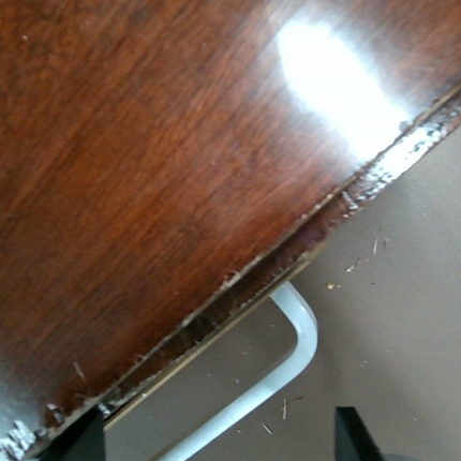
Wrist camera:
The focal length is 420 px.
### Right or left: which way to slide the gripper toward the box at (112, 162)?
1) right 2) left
2

